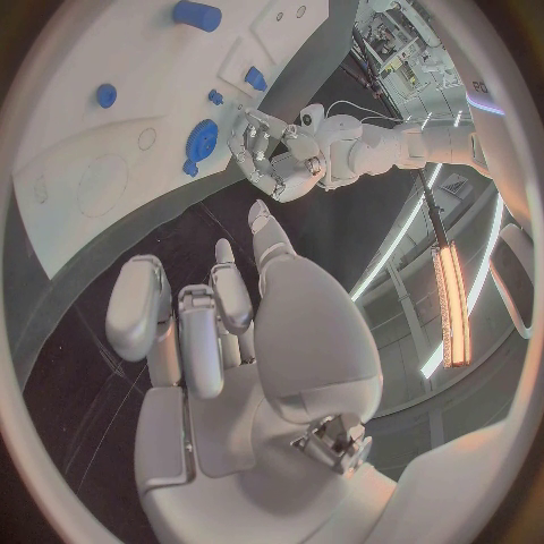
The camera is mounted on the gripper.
Of the spot at <345, 266> and the spot at <370, 184>, the shallower in depth is the spot at <370, 184>.
The spot at <330, 226> lies at roughly 101cm from the camera.
The picture puts the spot at <365, 215> at a depth of 93cm.
The spot at <196, 115> has a depth from the camera of 15cm.
